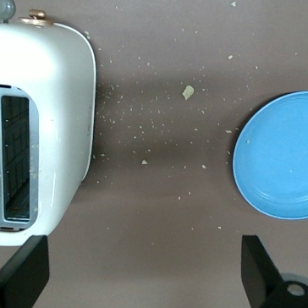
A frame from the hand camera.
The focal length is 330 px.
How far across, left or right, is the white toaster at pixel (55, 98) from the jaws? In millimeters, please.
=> Roughly 91 millimetres left.
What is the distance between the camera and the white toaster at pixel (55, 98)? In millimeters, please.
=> I'd say 297 millimetres.
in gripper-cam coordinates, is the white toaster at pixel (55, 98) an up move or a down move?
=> The gripper should go up.
